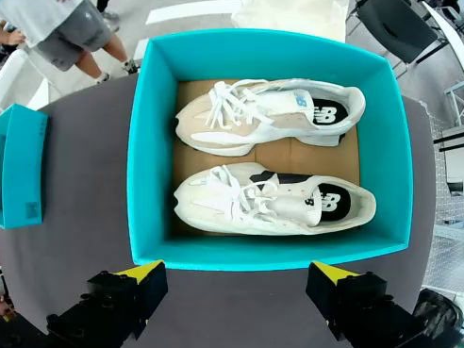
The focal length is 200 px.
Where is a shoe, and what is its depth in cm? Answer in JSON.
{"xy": [238, 198], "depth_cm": 24.3}
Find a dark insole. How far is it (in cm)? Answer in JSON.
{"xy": [334, 196], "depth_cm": 28.9}
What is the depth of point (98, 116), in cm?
33.4
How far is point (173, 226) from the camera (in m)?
0.324
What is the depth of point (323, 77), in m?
0.298
